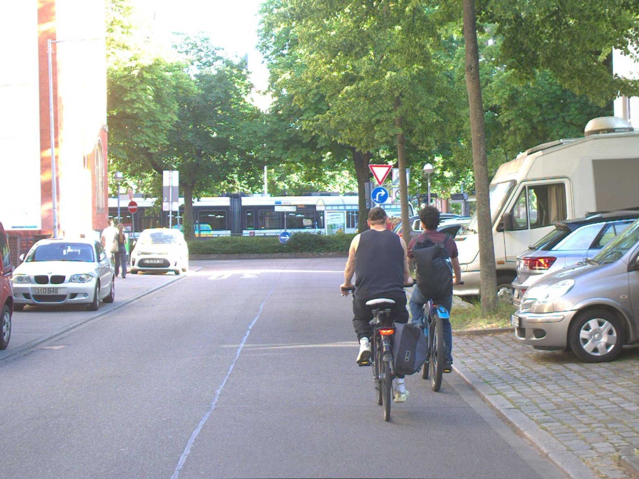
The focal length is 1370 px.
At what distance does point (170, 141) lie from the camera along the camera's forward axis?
58.1 m

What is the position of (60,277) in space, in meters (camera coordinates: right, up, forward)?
(-4.99, -0.72, 26.38)

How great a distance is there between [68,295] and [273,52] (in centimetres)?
4241

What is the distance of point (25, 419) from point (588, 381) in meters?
5.48

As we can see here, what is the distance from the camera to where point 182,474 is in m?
8.73

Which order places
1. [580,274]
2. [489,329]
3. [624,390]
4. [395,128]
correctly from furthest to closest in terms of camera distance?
[395,128] > [489,329] > [580,274] > [624,390]

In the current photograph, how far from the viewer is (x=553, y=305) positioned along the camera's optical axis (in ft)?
48.0

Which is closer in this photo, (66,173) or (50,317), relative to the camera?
(50,317)

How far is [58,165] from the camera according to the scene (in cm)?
4385

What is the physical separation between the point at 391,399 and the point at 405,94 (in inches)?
942

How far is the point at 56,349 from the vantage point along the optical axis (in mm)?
19421

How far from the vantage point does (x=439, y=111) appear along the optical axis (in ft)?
111

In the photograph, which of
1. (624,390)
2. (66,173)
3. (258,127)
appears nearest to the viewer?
(624,390)

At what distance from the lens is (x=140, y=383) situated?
14.1m

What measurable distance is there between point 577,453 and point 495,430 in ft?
4.80

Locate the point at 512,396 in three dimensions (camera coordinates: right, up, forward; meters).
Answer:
(1.77, -1.43, 12.56)

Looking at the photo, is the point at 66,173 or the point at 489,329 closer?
the point at 489,329

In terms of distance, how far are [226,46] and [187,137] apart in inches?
274

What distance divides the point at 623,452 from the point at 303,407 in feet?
11.9

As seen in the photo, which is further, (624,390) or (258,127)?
(258,127)

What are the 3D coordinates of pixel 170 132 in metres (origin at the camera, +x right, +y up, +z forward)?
(-6.38, 4.53, 58.44)

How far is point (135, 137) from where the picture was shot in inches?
2280

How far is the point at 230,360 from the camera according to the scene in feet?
54.4
